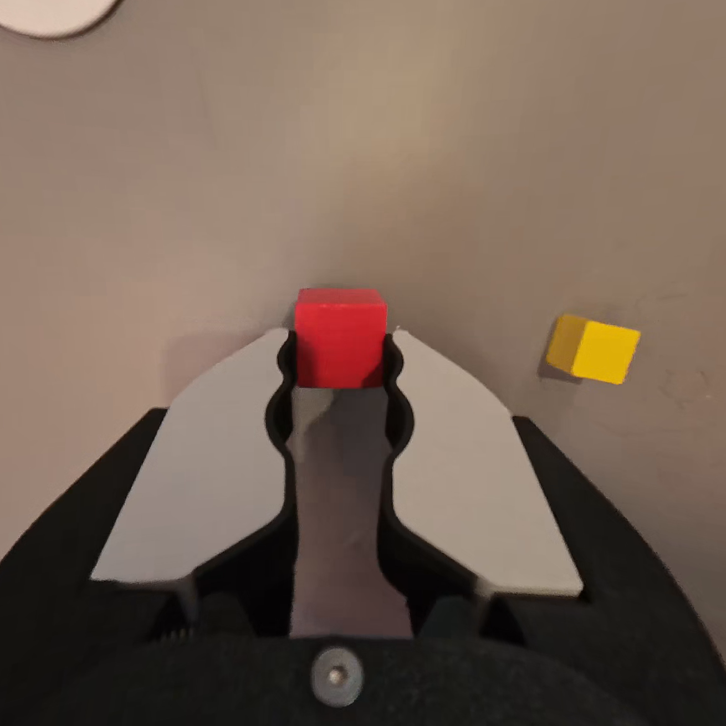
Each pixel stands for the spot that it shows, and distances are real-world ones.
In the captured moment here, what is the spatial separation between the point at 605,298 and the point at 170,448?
16.8 cm

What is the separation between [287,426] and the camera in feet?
0.34

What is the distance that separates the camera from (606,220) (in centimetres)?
17.3

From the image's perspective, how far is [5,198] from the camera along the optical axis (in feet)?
0.48

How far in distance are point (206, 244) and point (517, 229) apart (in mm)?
114

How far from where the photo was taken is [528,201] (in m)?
0.17

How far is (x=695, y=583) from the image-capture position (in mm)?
218

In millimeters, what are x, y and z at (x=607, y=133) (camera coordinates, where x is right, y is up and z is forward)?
(86, 82, 165)

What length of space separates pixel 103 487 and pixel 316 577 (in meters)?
0.14

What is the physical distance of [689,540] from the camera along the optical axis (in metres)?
0.21

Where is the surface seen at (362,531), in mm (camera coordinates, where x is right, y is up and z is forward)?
(-1, -73, 193)

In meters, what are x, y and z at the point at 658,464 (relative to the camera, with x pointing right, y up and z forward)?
(0.128, -0.044, 0.201)

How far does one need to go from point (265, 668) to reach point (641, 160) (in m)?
0.20

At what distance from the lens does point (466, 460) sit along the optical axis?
0.08m

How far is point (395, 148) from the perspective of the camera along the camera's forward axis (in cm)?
15.8

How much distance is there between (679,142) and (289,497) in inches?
7.42

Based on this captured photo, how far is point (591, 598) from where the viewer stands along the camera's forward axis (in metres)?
0.06

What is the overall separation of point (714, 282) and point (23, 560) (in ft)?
0.76
